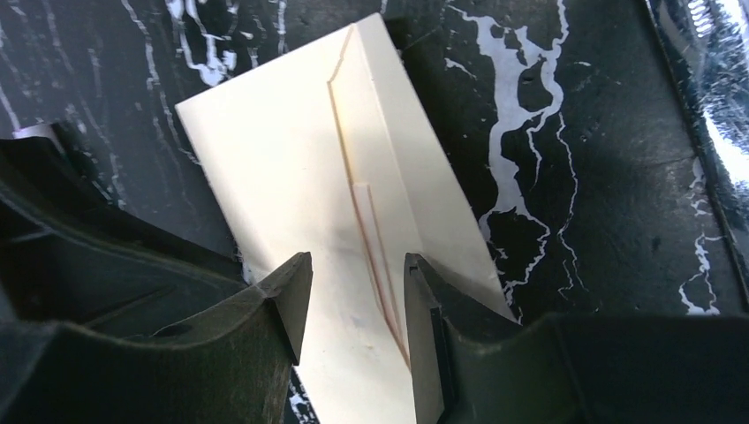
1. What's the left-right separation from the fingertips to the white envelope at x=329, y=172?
11 mm left or so.
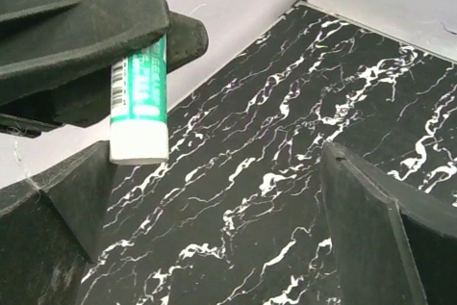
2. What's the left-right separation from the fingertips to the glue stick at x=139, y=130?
24 mm left or so.
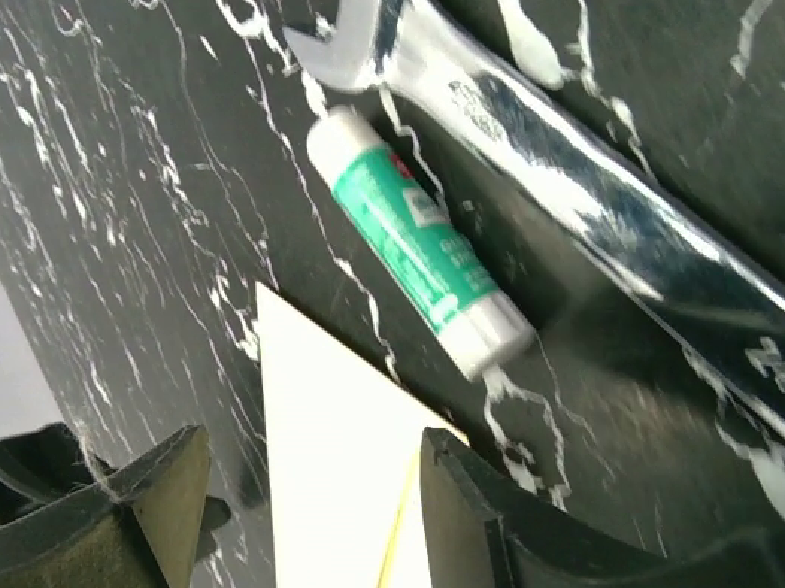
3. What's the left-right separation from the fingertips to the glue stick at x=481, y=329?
40 mm right or so.
